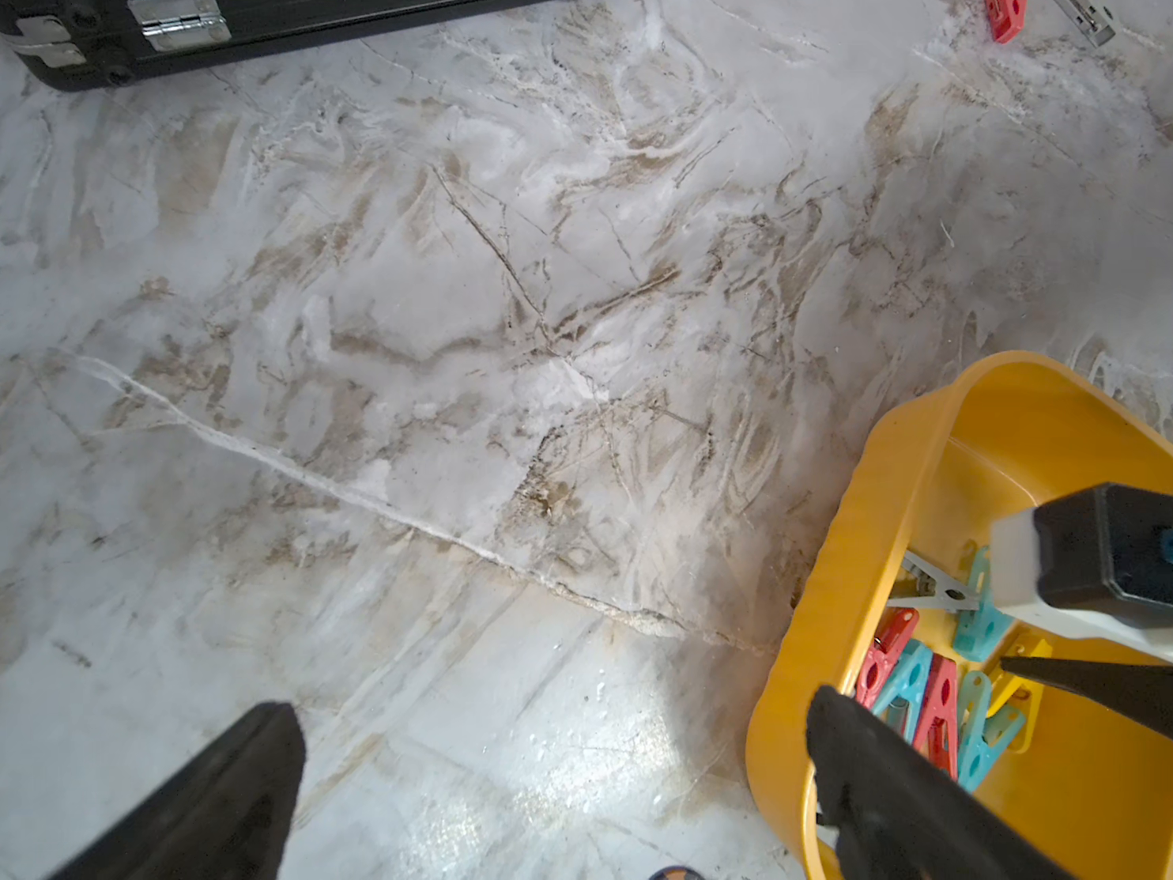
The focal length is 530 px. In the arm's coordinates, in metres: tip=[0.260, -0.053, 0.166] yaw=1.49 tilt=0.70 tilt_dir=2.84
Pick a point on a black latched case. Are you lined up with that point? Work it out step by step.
Black latched case: at (114, 8)
Where the gripper would land if lowered vertically: (497, 611)
Offset right in the image ≈ -0.159 m
Offset up in the image ≈ 0.223 m
Image right, in the arm's axes = (cos(yaw), sin(yaw)) = (cos(1.49), sin(1.49)) = (0.081, 0.997)
Image up, in the arm's axes = (-sin(yaw), cos(yaw)) = (-0.997, 0.081)
Move = offset right · image right + offset up · image up = -0.159 · (0.081, 0.997) + 0.223 · (-0.997, 0.081) = (-0.235, -0.140) m
Goal = tip + move = (0.260, -0.053) + (-0.235, -0.140) = (0.025, -0.193) m
Distance to move = √((-0.235)² + (-0.140)²) = 0.274 m
Lined up (within 0.02 m)? 0.274 ≥ 0.02, so no
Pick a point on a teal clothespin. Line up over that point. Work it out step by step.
Teal clothespin: at (983, 628)
Where the gripper would land if lowered vertically: (497, 611)
Offset right in the image ≈ 0.250 m
Offset up in the image ≈ -0.014 m
Image right, in the arm's axes = (cos(yaw), sin(yaw)) = (cos(1.49), sin(1.49)) = (0.081, 0.997)
Image up, in the arm's axes = (-sin(yaw), cos(yaw)) = (-0.997, 0.081)
Move = offset right · image right + offset up · image up = 0.250 · (0.081, 0.997) + (-0.014) · (-0.997, 0.081) = (0.034, 0.248) m
Goal = tip + move = (0.260, -0.053) + (0.034, 0.248) = (0.294, 0.195) m
Distance to move = √(0.034² + 0.248²) = 0.250 m
Lined up before moving (within 0.02 m)? 0.250 ≥ 0.02, so no
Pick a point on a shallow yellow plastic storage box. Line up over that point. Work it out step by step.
Shallow yellow plastic storage box: at (1015, 436)
Where the gripper would land if lowered vertically: (497, 611)
Offset right in the image ≈ 0.274 m
Offset up in the image ≈ 0.079 m
Image right, in the arm's axes = (cos(yaw), sin(yaw)) = (cos(1.49), sin(1.49)) = (0.081, 0.997)
Image up, in the arm's axes = (-sin(yaw), cos(yaw)) = (-0.997, 0.081)
Move = offset right · image right + offset up · image up = 0.274 · (0.081, 0.997) + 0.079 · (-0.997, 0.081) = (-0.057, 0.280) m
Goal = tip + move = (0.260, -0.053) + (-0.057, 0.280) = (0.203, 0.227) m
Distance to move = √((-0.057)² + 0.280²) = 0.286 m
Lined up before moving (within 0.02 m)? 0.286 ≥ 0.02, so no
